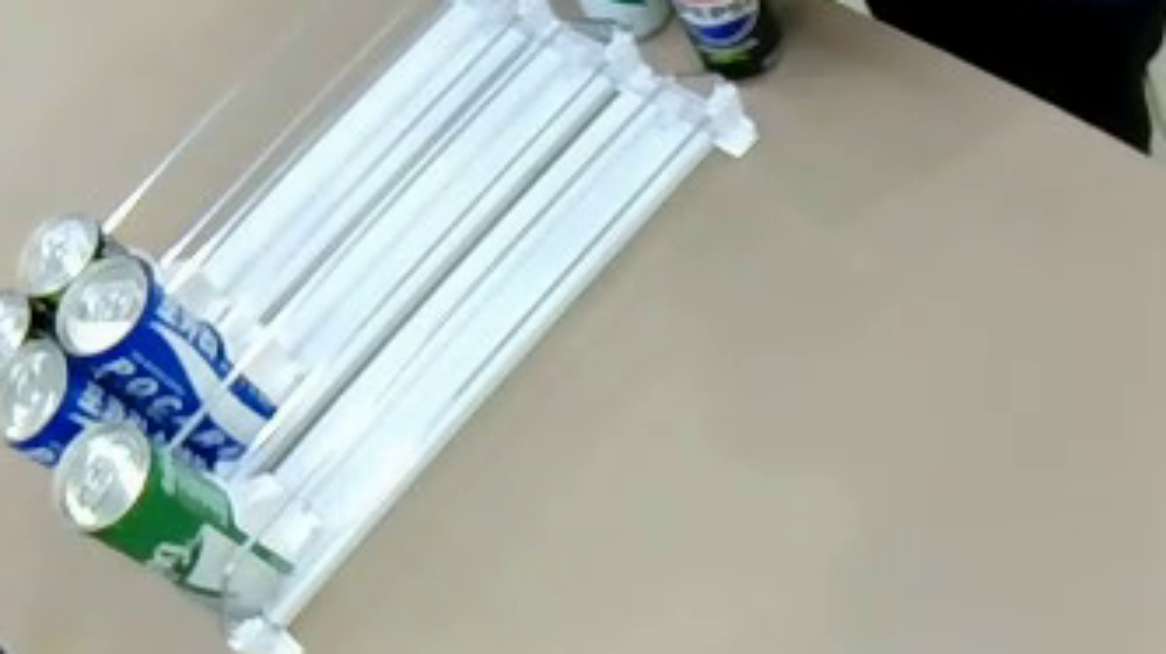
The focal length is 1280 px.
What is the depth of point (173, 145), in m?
0.801
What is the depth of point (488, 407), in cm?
65.1
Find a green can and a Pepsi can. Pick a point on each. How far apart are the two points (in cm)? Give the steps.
Green can: pixel (124, 491), depth ≈ 51.8 cm
Pepsi can: pixel (148, 351), depth ≈ 57.3 cm
Gap in the image plane ≈ 6.5 cm
Depth gap = 57.3 - 51.8 = 5.5 cm
Distance = sqrt(gap in the image plane^2 + depth gap^2) = sqrt(6.5^2 + 5.5^2) = 8.5 cm
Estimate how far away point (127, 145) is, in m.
0.815
